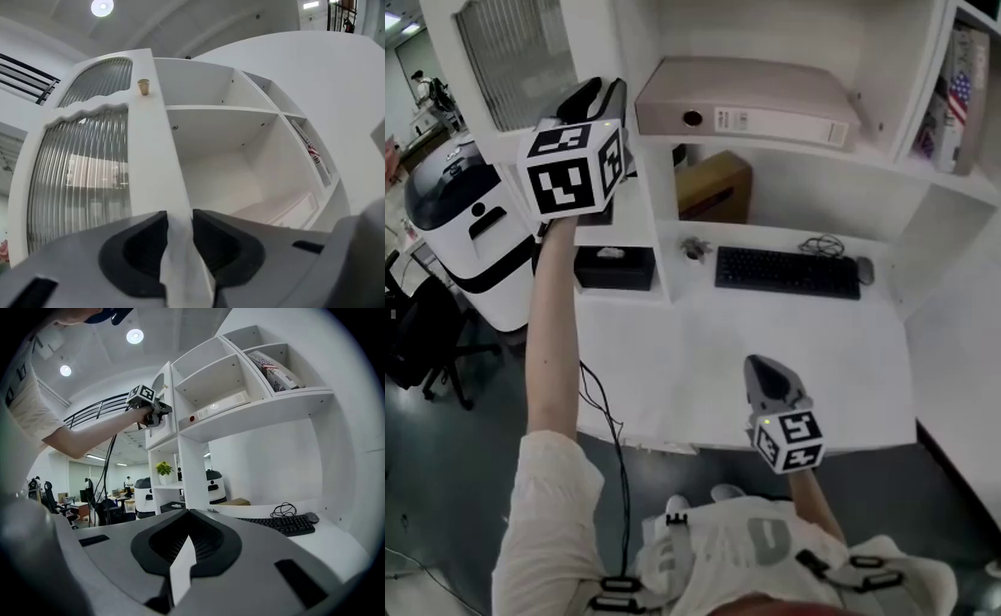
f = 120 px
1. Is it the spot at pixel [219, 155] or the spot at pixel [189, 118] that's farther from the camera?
the spot at pixel [219, 155]
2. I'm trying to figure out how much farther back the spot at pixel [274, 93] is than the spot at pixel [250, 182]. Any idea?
12.0 cm
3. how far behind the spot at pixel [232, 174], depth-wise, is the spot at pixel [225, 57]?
61.9 cm
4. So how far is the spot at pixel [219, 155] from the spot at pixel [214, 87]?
34.7 cm
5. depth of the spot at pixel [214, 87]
54.4 cm
